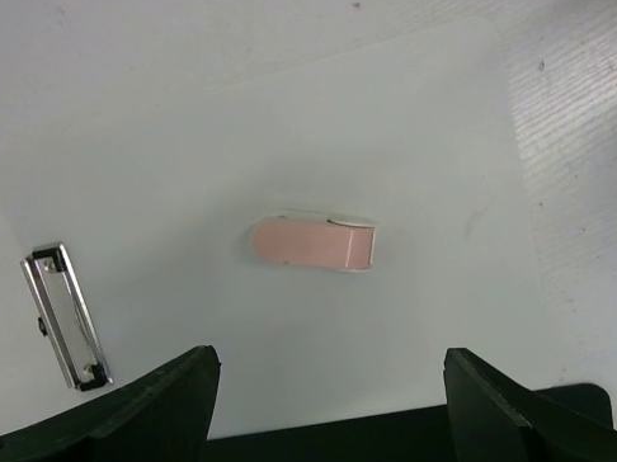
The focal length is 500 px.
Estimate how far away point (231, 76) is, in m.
0.272
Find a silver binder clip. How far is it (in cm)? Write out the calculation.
Location: (64, 321)
Edge pixels: (38, 247), (88, 388)
Apparent span = √((88 − 38)² + (388 − 247)²) = 150 px
True span ≈ 9.4 cm
Depth = focal length × true span / apparent span = 500 × 9.4 / 150 = 31.3 cm
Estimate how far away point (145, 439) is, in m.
0.099
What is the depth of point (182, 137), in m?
0.283
